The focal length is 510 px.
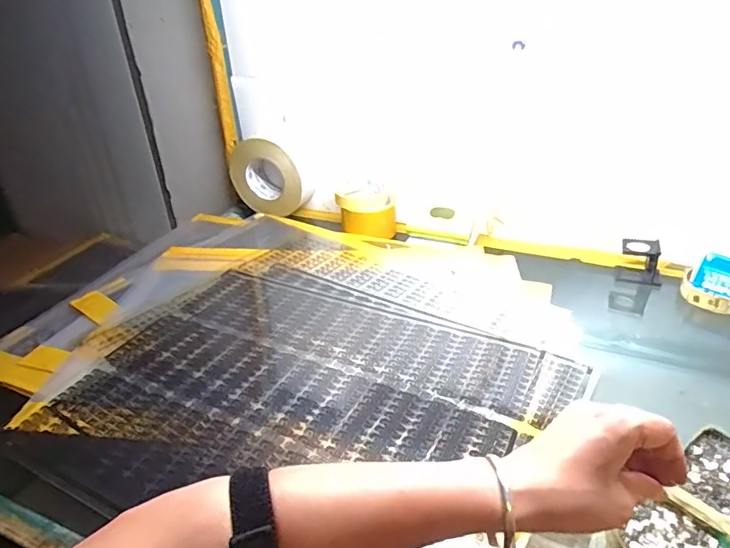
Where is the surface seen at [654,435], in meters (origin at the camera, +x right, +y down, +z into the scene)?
(0.173, 0.097, 0.308)

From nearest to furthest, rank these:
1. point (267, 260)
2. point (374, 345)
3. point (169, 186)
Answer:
1. point (374, 345)
2. point (267, 260)
3. point (169, 186)

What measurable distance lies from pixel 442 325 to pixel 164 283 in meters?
0.407

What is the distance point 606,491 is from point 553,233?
833 mm

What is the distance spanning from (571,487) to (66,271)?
4.323 ft

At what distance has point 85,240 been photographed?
1.337 meters

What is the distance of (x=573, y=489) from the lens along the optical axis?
290 mm

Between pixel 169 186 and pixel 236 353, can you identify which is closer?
pixel 236 353

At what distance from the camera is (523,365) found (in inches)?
21.29

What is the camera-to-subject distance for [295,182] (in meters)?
0.869

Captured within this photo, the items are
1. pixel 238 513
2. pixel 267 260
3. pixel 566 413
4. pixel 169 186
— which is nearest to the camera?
pixel 238 513

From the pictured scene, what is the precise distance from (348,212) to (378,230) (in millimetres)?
57

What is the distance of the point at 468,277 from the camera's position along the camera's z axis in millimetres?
694

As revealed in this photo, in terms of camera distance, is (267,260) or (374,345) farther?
(267,260)

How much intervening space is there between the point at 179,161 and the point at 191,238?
34.4cm

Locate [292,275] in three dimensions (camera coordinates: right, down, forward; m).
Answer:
(-0.102, 0.002, 0.726)

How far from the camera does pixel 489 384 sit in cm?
52.0

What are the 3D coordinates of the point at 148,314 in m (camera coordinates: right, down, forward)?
(-0.277, 0.052, 0.659)

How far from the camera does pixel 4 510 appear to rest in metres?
0.439

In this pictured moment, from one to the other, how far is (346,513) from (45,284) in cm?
125.1

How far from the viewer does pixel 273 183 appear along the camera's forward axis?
3.014 ft

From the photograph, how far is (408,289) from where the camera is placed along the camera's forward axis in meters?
0.684

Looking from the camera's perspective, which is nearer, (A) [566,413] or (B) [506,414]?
(A) [566,413]
